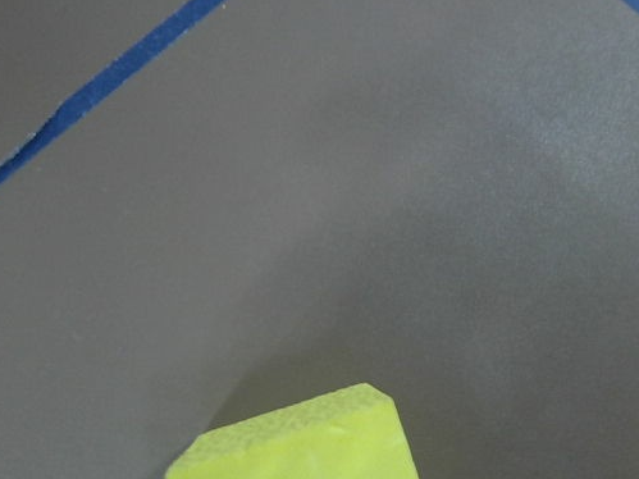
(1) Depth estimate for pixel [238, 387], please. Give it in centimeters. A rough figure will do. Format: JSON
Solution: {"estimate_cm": 21}
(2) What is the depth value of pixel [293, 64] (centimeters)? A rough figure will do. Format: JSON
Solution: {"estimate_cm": 24}
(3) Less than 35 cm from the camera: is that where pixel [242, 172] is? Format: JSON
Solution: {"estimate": true}
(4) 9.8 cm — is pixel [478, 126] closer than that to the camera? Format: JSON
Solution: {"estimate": false}
